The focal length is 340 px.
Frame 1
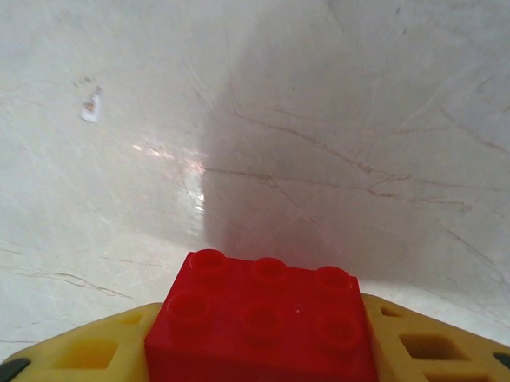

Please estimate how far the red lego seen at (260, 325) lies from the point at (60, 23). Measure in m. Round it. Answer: 0.09 meters
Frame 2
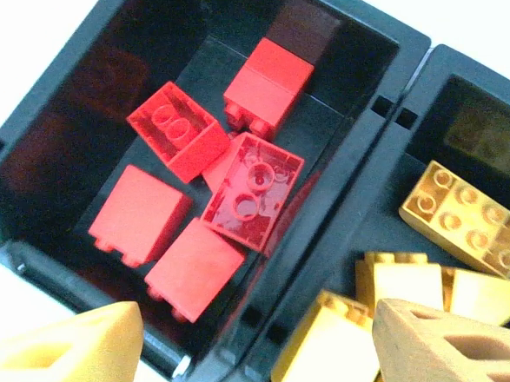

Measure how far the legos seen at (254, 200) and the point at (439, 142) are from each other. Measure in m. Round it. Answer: 0.10 meters
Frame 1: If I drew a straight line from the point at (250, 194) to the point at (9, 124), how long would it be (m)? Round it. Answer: 0.08 meters
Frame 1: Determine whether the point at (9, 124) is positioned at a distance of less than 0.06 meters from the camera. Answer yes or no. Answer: no
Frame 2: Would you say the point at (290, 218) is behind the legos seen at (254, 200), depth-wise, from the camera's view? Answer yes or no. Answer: no
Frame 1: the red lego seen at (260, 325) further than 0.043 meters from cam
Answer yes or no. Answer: yes
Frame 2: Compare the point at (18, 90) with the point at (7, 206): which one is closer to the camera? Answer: the point at (7, 206)
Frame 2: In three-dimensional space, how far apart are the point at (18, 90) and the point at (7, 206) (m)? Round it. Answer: 0.11 meters
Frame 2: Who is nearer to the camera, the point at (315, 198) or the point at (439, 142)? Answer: the point at (315, 198)
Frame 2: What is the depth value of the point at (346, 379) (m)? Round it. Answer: 0.13 meters
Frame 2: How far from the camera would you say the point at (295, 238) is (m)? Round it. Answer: 0.12 meters
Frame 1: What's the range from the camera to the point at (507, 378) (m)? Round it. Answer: 0.06 meters
